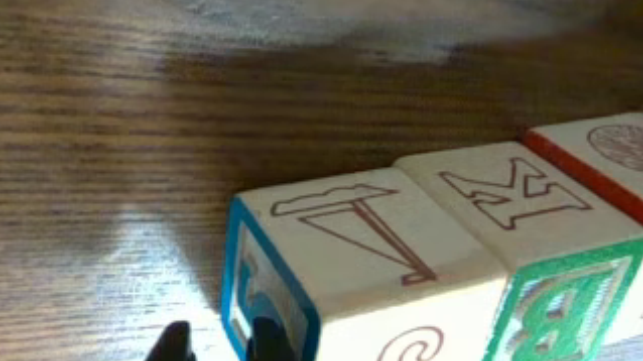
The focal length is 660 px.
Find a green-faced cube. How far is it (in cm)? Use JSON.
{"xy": [563, 241], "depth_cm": 9.9}
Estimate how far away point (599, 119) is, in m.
0.13
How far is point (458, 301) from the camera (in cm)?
9.0
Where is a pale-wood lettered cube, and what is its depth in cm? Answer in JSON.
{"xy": [357, 265], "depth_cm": 9.1}
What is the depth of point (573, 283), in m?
0.10
